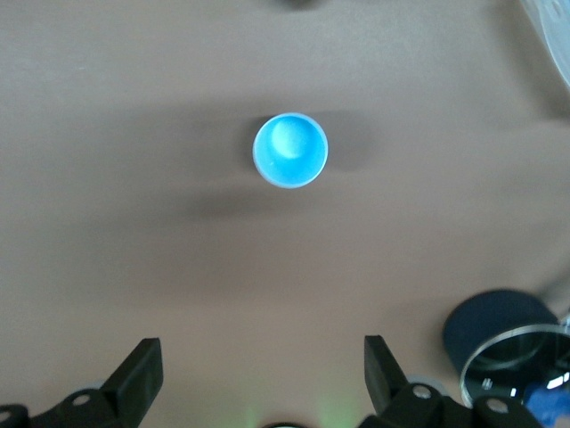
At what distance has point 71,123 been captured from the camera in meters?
0.439

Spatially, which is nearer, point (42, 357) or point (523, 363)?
point (523, 363)

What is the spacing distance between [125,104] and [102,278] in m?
0.270

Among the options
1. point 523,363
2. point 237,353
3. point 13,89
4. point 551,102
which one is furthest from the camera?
point 237,353

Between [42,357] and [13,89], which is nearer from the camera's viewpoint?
[13,89]

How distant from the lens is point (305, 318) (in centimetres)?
53.8

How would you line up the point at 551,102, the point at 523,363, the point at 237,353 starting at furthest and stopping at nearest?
the point at 237,353 → the point at 523,363 → the point at 551,102

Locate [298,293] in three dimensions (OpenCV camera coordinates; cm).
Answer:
(1.7, 11.8, 52.1)

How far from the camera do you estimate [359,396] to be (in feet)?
1.962

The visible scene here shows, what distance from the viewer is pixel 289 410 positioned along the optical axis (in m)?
0.621

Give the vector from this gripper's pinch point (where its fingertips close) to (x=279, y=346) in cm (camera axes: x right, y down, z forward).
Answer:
(-0.2, 15.4, 39.9)

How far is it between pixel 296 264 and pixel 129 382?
0.389 meters

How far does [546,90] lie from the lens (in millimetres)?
393

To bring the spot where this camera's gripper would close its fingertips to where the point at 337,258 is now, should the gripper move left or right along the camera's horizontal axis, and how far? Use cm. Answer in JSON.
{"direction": "right", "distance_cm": 8.3}

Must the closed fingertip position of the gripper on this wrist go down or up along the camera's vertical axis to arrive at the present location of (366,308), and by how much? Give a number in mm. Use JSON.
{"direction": "down", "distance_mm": 81}

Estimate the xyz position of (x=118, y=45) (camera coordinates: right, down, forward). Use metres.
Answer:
(-0.198, -0.200, 0.400)

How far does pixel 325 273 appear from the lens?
0.505 meters

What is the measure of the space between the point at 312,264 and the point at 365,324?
0.136 metres

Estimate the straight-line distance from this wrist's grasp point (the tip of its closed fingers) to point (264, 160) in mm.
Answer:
266

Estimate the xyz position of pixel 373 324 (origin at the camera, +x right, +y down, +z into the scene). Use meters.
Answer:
(0.135, 0.169, 0.536)

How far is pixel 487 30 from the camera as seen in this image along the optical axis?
37.3cm

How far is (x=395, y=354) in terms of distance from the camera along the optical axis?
558 mm

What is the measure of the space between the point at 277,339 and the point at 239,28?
0.446 metres

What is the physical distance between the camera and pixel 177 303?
0.540 m

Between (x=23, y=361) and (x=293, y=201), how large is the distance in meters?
0.571

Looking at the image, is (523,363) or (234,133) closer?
(234,133)

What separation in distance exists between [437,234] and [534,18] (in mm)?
265
